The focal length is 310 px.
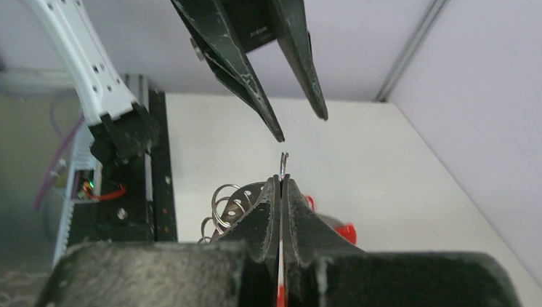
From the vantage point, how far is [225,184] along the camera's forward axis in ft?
2.01

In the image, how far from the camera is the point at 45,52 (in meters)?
0.67

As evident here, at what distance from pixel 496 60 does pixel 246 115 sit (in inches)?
23.54

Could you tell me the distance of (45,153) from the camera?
0.56m

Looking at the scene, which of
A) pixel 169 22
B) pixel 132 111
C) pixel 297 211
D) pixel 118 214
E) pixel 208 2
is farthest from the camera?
pixel 169 22

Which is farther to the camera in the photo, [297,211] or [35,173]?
[35,173]

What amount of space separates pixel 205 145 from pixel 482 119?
65.5 cm

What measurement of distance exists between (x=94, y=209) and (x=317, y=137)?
0.50 m

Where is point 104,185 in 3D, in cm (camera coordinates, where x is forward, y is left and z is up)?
(53.3, 27.7, -5.3)

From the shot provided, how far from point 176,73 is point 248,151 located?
28.8 cm

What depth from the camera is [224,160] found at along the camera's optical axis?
653 millimetres

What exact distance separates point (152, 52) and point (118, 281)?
0.79m

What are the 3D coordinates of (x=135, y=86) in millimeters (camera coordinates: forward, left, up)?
(736, 313, 154)

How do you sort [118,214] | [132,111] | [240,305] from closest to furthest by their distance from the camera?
[240,305] < [132,111] < [118,214]

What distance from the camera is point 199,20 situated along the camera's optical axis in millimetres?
166

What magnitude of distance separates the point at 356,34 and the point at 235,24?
72.9cm

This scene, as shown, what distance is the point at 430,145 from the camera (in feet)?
2.88

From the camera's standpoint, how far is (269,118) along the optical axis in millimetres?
190

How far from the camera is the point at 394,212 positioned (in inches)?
26.42

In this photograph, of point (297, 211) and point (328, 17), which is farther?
point (328, 17)

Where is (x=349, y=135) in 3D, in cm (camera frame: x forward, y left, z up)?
(81.9, -20.9, 4.7)

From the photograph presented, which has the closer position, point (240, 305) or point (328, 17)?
point (240, 305)

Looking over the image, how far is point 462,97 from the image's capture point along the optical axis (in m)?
0.78
